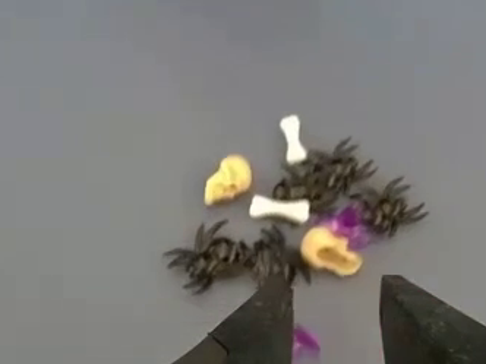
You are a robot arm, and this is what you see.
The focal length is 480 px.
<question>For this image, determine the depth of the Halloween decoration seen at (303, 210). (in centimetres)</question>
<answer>Around 19.4 centimetres</answer>
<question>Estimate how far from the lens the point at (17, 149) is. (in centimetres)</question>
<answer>Around 21.5 centimetres</answer>
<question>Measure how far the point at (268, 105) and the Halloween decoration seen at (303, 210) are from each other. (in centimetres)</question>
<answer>Around 6.4 centimetres</answer>
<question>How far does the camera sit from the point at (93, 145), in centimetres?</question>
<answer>Around 21.8 centimetres</answer>
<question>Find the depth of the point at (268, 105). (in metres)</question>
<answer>Around 0.234 metres</answer>
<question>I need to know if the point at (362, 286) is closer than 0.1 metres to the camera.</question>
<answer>No</answer>
